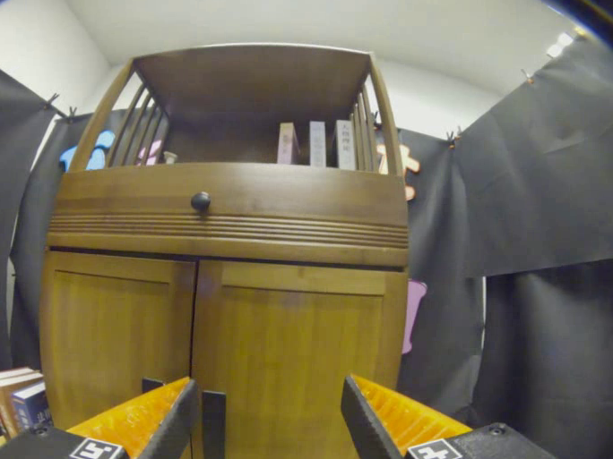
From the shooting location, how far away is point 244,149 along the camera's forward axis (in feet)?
2.723

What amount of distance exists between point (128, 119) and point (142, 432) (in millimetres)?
745

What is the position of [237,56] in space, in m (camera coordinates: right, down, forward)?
(-0.150, -0.501, 0.583)

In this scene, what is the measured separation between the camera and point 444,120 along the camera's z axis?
1.366 metres

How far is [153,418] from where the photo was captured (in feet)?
0.261

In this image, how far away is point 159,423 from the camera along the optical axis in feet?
0.252

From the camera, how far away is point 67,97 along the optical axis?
913mm

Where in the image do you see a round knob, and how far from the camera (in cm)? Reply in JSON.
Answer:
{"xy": [200, 201], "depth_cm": 35.0}

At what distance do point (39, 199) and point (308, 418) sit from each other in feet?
4.212

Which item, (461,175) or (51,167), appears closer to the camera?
(51,167)

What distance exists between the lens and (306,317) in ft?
1.097

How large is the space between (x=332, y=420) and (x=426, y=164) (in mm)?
1212

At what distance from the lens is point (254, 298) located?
1.101 feet

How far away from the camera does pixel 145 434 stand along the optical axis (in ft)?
0.218

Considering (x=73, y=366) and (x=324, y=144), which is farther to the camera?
(x=324, y=144)

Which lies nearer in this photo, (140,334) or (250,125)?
(140,334)

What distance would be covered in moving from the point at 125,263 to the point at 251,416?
29.1 centimetres

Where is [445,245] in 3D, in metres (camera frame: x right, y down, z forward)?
(0.570, 0.056, 1.074)
